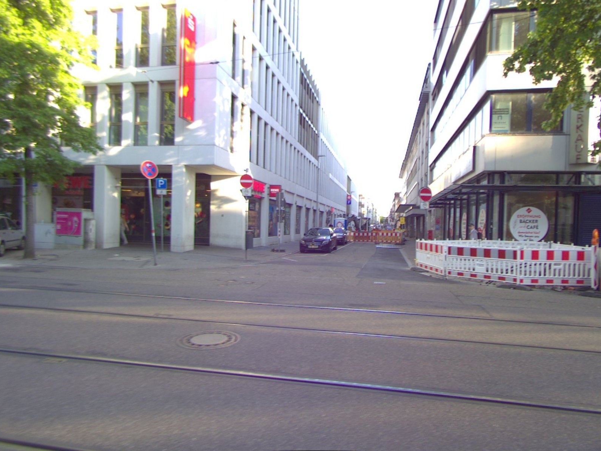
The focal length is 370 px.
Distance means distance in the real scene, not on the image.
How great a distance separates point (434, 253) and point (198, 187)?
822 inches

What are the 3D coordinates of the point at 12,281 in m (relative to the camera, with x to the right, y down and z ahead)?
(-6.69, 1.25, 8.93)

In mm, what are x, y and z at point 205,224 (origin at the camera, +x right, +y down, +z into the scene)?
(-5242, -66, 20691)

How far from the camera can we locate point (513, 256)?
9.93m

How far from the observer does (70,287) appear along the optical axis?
825 centimetres

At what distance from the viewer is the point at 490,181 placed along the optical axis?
14682mm

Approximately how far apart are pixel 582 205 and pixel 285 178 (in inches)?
759

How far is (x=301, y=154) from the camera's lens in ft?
111

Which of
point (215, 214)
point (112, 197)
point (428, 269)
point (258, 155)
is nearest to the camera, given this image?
point (428, 269)

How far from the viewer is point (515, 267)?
11.5 m

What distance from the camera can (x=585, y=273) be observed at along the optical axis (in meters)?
9.86

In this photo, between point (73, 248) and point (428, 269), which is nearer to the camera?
point (428, 269)

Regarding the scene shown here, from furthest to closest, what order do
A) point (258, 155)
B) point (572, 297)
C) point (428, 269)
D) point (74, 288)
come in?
point (258, 155)
point (428, 269)
point (572, 297)
point (74, 288)

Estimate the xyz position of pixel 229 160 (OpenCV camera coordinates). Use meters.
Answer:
(-3.46, -3.08, 18.36)

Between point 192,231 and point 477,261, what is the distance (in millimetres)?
14595

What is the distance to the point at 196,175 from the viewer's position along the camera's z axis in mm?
20633

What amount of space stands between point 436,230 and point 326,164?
22997mm

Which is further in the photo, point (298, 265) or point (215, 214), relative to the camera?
point (215, 214)

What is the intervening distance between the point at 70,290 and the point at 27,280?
1.92m

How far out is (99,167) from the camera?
1775 cm

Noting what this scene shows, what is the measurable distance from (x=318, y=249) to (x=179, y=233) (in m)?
7.71

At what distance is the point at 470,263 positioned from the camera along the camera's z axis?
42.5ft

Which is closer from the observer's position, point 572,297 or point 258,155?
point 572,297
